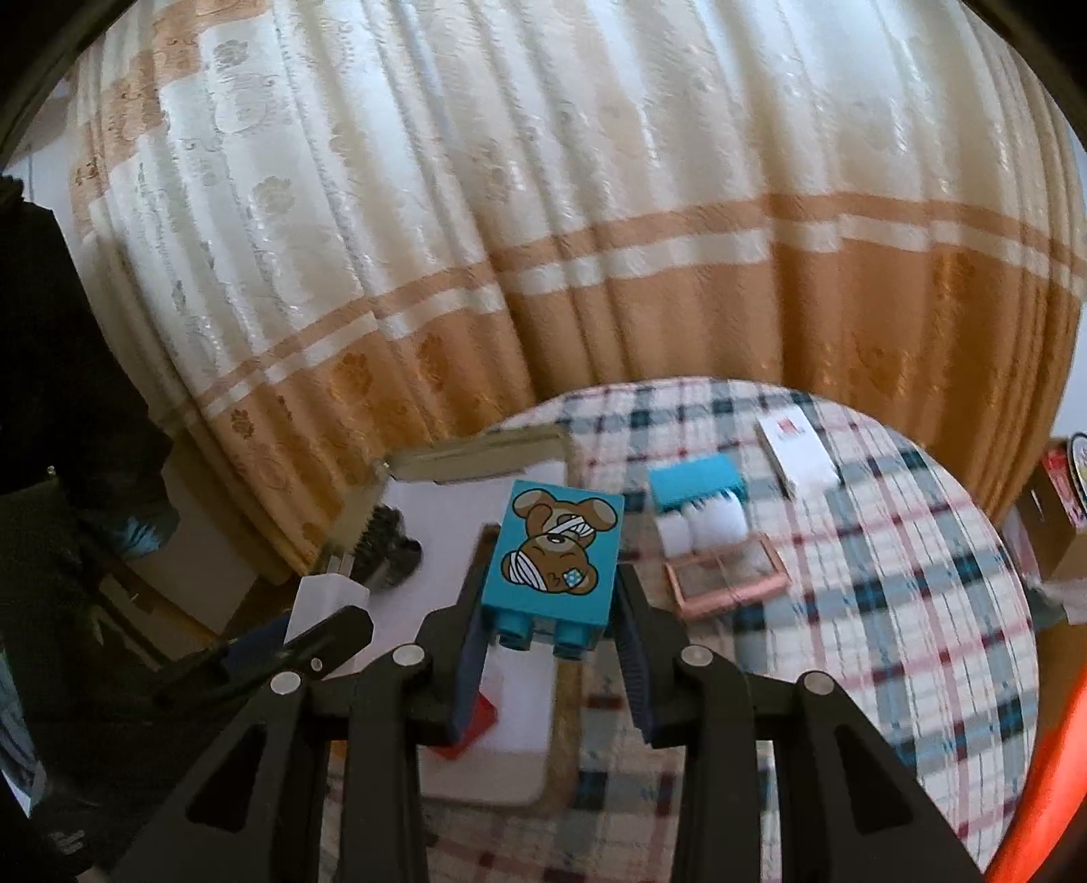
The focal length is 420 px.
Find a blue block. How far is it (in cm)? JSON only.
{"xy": [549, 583], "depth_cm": 9.9}
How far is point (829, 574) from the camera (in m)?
0.217
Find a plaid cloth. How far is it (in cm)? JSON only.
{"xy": [881, 574], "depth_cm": 19.7}
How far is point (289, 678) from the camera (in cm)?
6.5
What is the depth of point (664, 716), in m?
0.065
